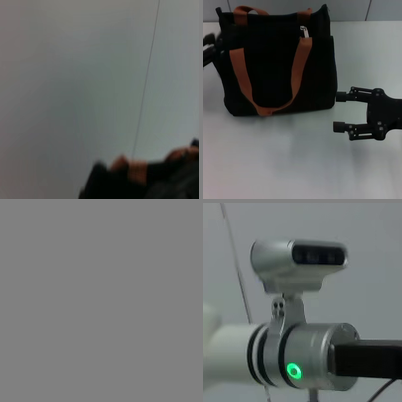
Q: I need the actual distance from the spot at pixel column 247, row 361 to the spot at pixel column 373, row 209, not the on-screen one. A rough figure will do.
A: around 15 inches
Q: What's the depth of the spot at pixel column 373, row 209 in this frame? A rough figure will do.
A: around 34 inches
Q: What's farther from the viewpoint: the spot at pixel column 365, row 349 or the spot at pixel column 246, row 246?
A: the spot at pixel column 246, row 246
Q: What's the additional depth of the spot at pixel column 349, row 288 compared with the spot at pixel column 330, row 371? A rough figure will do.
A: around 14 inches
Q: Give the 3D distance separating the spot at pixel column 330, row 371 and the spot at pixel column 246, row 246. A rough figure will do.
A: around 14 inches
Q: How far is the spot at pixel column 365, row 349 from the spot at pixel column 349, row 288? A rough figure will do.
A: around 15 inches
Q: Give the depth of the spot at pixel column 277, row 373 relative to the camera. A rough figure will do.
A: around 22 inches
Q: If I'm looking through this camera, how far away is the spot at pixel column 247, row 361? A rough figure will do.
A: around 22 inches
